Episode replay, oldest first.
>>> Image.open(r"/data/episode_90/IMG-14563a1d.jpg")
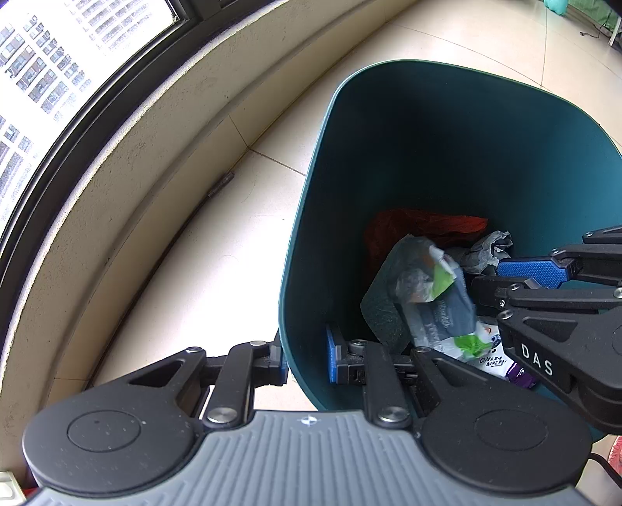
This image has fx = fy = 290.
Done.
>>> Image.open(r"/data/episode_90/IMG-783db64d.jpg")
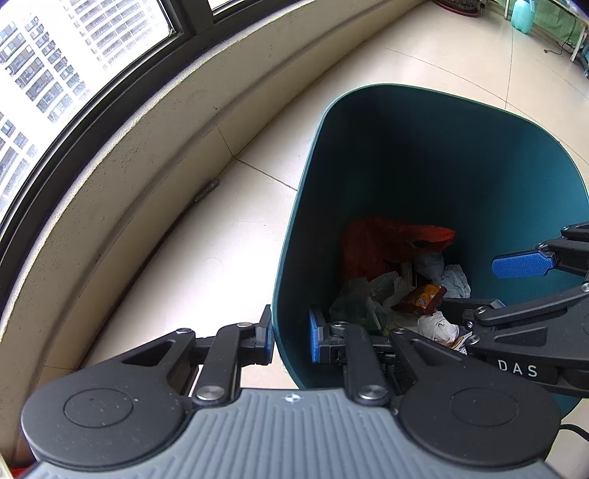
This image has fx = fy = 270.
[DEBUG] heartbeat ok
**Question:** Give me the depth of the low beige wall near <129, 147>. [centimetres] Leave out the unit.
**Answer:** 33.6

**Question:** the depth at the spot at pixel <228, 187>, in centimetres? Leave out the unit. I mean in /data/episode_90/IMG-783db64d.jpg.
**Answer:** 49.8

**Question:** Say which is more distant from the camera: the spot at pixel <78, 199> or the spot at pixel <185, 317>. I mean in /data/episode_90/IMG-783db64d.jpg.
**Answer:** spot at pixel <185, 317>

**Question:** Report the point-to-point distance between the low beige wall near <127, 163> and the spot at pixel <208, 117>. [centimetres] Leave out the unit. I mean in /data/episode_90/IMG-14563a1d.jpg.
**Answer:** 15.2

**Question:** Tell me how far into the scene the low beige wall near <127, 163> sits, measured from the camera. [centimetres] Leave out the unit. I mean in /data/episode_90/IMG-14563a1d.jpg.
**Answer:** 33.4

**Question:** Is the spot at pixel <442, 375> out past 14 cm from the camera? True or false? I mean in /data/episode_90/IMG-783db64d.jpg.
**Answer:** false

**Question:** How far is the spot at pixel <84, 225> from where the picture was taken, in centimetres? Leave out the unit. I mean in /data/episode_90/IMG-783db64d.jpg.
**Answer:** 32.7

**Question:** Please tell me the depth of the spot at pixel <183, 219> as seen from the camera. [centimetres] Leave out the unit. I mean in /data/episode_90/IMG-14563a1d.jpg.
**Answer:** 46.6

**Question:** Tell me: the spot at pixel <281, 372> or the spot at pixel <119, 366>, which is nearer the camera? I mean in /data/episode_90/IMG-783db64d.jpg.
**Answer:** spot at pixel <119, 366>

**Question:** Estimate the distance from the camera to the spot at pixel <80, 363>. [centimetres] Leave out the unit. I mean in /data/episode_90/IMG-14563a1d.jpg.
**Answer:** 39.7

